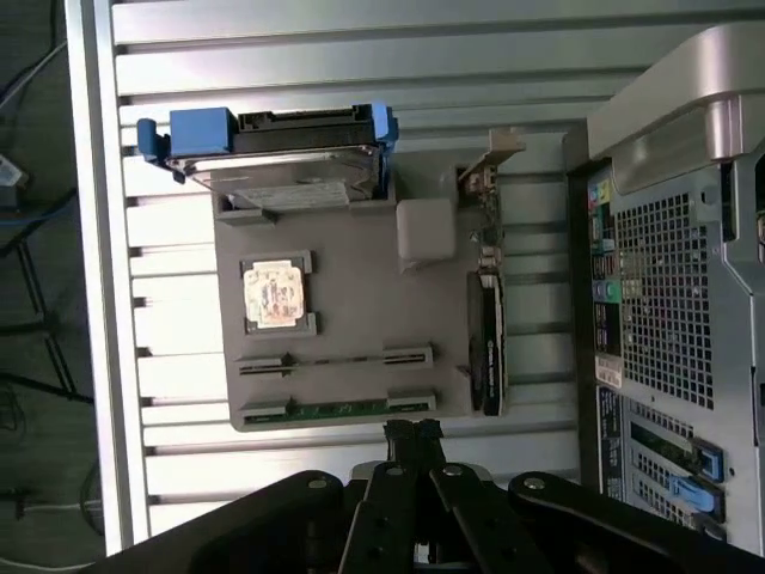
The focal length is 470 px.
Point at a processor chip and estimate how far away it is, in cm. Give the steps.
Pixel: (275, 299)
Opposite edges: (270, 261), (276, 326)
Apparent span = √((276 - 270)² + (326 - 261)²) = 65 px
True span ≈ 4.9 cm
Distance from the camera = focal length · true span / apparent span = 470 · 4.9 / 65 = 35.4 cm
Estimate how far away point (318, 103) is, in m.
0.368
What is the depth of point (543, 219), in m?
0.369
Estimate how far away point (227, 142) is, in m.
0.211
